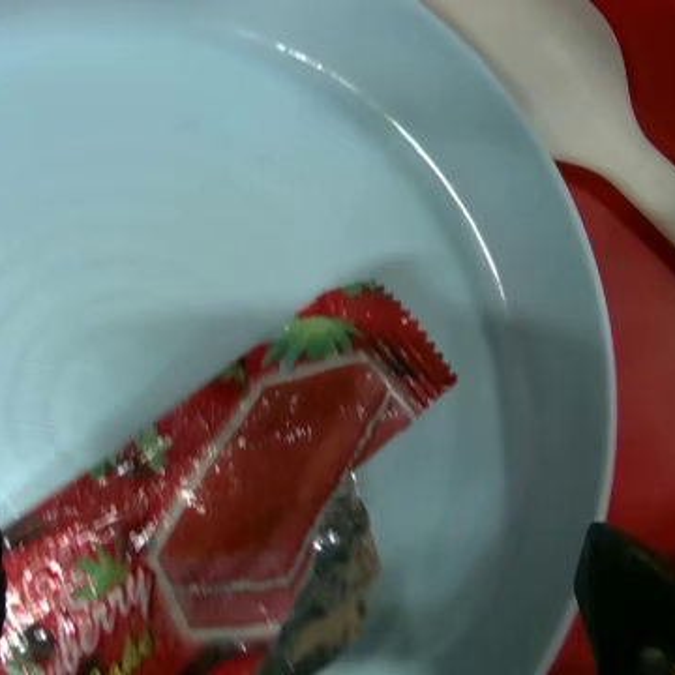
How far should the end effector advance along its axis to be level with the white spoon?
Options: 2.7 inches | 5.7 inches | 3.9 inches | 1.9 inches
2.7 inches
How far should the end effector advance along its axis to be level with the pale blue plate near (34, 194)?
Options: 4.2 inches | 2.1 inches
2.1 inches
Vertically, in the gripper's view, how far is the pale blue plate from the jaws' center line?
Options: up by 1.7 inches | down by 1.7 inches
up by 1.7 inches
do i go right to grab the white spoon?
Options: No | Yes
Yes
up or down, end-effector frame, gripper line to the white spoon, how far
Options: down by 2.8 inches | up by 2.8 inches
up by 2.8 inches
